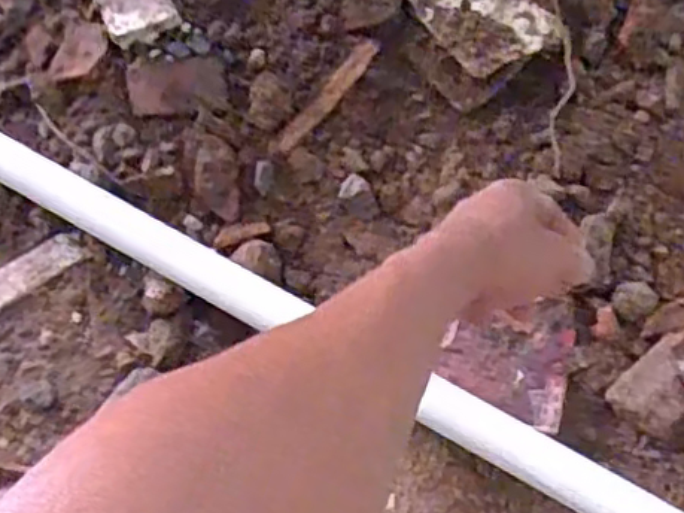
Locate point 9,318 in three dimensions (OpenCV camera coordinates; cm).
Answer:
(-23.7, 4.5, 64.6)

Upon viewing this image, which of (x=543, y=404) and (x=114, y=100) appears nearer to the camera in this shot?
(x=543, y=404)

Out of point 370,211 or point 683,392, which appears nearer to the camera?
point 683,392

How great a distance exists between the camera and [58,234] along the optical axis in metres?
0.661

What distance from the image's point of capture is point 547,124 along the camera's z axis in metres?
0.618

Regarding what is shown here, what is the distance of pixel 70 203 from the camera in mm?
661

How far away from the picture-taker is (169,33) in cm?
66.3

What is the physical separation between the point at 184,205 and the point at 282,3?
0.540 ft

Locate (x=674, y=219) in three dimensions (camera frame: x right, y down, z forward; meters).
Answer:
(0.235, -0.026, 0.608)

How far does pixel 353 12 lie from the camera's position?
0.650m

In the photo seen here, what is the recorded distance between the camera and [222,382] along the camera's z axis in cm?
24.1

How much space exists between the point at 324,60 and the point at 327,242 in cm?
13.7

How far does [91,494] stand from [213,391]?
4.8cm

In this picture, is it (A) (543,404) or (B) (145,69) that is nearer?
(A) (543,404)

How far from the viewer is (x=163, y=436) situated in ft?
0.720

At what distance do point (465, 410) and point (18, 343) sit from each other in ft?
1.066

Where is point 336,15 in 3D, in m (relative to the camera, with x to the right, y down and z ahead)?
(-0.003, -0.175, 0.652)

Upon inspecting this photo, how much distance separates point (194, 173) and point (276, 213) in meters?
0.069

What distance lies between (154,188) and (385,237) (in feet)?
0.570

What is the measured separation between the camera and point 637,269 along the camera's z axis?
0.598 metres

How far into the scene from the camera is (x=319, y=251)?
623 millimetres
